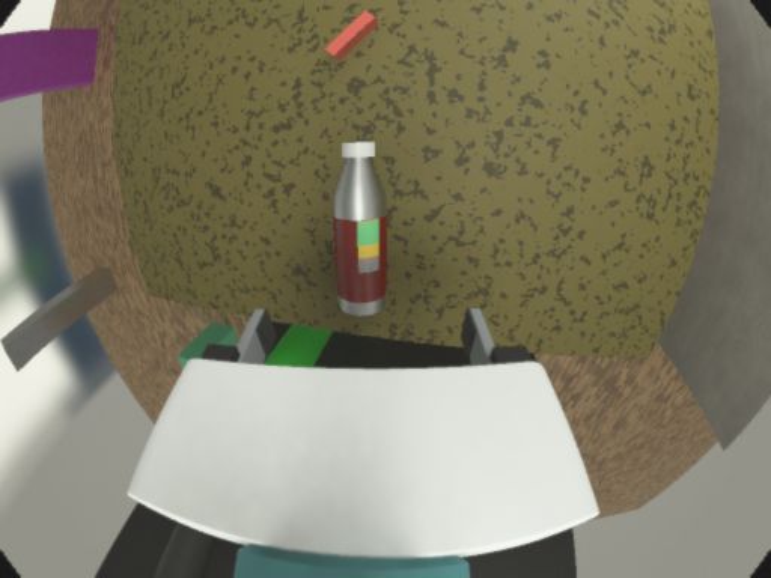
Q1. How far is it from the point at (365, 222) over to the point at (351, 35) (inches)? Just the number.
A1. 7

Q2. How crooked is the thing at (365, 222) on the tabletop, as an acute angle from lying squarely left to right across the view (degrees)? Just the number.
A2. 90

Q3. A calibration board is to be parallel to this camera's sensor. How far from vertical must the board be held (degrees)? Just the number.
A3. 59

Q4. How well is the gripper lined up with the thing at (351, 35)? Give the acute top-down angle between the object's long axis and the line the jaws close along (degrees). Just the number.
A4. 44

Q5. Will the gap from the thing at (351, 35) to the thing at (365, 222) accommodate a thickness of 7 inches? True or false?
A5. false

